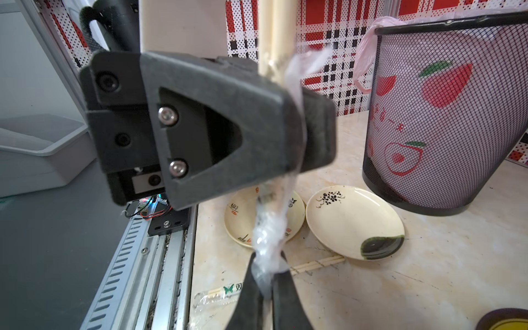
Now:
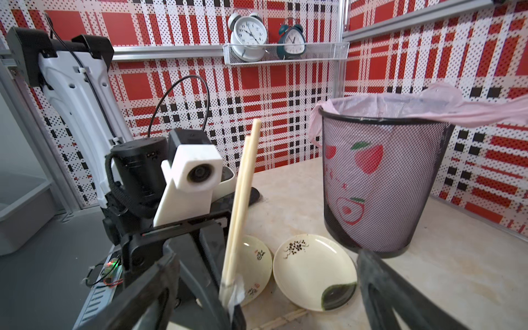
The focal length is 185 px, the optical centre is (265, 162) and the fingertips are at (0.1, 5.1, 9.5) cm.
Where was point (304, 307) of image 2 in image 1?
[341, 253]
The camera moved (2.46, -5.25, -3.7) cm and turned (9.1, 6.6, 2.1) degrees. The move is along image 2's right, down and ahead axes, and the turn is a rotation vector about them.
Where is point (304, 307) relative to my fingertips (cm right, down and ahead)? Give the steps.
In image 1: (341, 253)
Lens distortion: small
Corrected for the turn = (341, 253) rotated by (-9.1, -6.6, -2.1) degrees = (327, 285)
Disparity in x = 327 - 304 = 23 px
Pixels from centre = 327 - 265 = 62 px
Depth = (focal length * move right - pixels from centre * move ahead) / disparity = (185 * 2.46 - 62 * (-3.7)) / 23 = (455.1 - (-229.4)) / 23 = 684.5 / 23 = 29.8 cm
Right of the camera ~ 6.2 cm
Down from the camera ~ 21.8 cm
From the fingertips = (right, down, depth) - fingertips = (6.2, 21.8, 29.8) - (0.1, 5.1, 9.5) = (6.1, 16.7, 20.3) cm
Between the fingers? no
